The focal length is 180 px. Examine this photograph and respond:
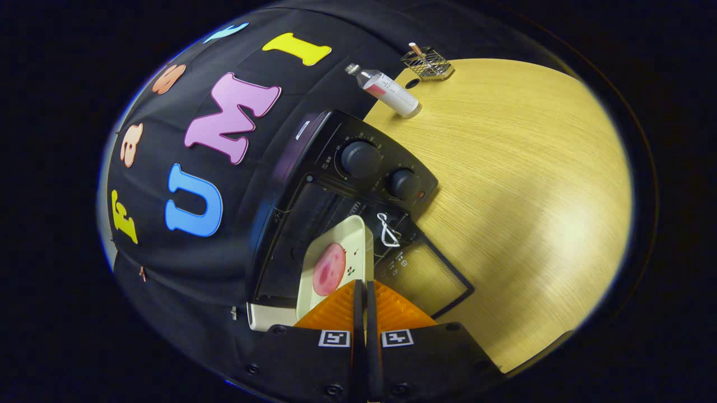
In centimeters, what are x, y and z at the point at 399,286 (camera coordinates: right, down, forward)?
(5.5, 14.0, 26.1)

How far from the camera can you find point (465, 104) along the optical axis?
10.20 inches

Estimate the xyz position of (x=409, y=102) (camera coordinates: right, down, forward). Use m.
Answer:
(0.099, -0.267, 0.327)

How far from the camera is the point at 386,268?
0.964ft

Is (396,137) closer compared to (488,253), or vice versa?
(488,253)

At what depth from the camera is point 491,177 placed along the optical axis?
0.200 meters

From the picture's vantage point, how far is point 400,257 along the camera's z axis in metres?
0.282

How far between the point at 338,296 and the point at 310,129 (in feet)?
0.539

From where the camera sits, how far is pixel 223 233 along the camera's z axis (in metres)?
0.630

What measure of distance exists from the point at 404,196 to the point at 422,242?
104 mm

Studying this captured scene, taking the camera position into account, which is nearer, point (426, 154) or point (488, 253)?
point (488, 253)

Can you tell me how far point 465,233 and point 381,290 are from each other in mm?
151

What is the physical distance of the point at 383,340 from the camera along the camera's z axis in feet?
0.196

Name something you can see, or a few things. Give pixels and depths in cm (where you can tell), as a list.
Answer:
- black toaster oven (314, 167): 15.0 cm
- cream tray (350, 238)
- small wire rack (427, 62)
- wooden table (521, 184)
- clear bottle (386, 89)

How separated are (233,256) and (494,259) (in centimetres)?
95.2

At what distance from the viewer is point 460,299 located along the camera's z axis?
0.178m

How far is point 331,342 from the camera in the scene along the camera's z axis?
2.23 inches

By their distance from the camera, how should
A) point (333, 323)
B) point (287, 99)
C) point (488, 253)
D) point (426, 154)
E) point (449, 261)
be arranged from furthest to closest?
point (287, 99) > point (426, 154) > point (449, 261) > point (488, 253) > point (333, 323)
